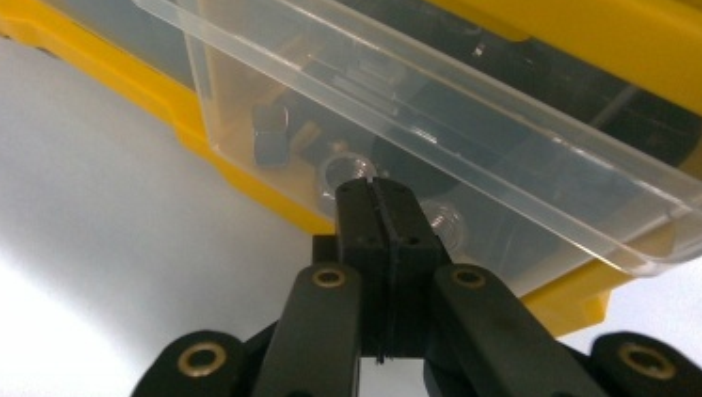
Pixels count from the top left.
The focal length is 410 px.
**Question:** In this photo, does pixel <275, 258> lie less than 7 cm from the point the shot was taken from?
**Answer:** nope

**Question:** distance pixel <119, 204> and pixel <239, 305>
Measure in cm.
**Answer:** 6.5 cm

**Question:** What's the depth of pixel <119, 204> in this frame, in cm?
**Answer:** 15.9 cm

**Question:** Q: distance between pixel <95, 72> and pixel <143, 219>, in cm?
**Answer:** 7.0 cm

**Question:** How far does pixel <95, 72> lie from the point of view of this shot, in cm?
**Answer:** 17.0 cm

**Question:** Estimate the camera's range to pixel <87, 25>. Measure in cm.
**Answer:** 16.9 cm

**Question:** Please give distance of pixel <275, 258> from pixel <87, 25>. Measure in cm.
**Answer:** 12.9 cm

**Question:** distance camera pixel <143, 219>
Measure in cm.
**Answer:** 15.8 cm

